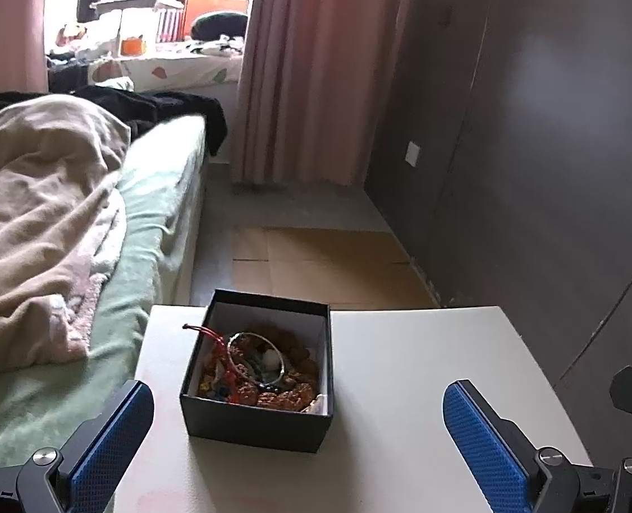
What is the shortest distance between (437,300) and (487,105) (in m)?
0.67

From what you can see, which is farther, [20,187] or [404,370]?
[20,187]

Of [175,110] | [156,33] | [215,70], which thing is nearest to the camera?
[175,110]

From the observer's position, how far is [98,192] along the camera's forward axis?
0.45 metres

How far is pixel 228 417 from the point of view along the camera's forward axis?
0.21m

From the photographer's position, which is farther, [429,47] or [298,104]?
[298,104]

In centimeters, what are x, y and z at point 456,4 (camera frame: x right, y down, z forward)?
(52.5, -93.2, 93.9)

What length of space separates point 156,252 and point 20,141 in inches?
13.04

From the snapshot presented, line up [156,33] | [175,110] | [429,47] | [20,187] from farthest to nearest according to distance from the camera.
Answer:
1. [156,33]
2. [429,47]
3. [175,110]
4. [20,187]

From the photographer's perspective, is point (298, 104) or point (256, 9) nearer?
point (256, 9)

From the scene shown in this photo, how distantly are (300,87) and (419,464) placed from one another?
1513 mm

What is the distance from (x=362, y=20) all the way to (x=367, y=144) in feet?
2.08

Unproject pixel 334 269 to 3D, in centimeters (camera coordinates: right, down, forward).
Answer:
(6.4, 4.7, 121.4)

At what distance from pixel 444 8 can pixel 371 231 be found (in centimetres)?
101.3

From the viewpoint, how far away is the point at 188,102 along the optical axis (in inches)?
41.65

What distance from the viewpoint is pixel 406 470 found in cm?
23.4

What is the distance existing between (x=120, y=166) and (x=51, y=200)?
0.22 m

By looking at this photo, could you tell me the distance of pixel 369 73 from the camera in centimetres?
140.7

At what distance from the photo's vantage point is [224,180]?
169.3cm

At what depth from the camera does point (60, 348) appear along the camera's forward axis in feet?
0.82

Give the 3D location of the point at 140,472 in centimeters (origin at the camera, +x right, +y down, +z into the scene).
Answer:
(-12.7, 15.7, 19.2)

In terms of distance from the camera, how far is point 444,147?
1124 mm

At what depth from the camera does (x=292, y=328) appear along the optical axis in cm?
30.9
